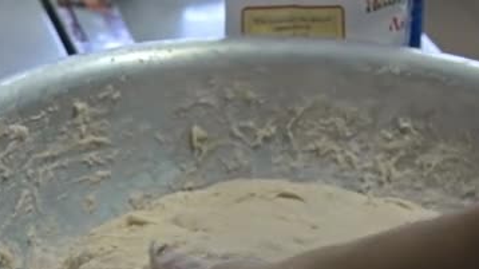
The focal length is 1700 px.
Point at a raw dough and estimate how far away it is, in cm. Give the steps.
Location: (225, 236)
Opposite edges: (64, 260), (434, 216)
Size in the image = sqrt((434 - 64)**2 + (260 - 216)**2) = 373 px
Physical size ~ 29.1 cm
Depth = focal length * physical size / size in the image = 1700 * 29.1 / 373 = 132.6 cm
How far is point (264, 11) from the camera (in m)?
1.407
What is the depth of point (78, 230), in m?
1.379
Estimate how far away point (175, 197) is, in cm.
139.6
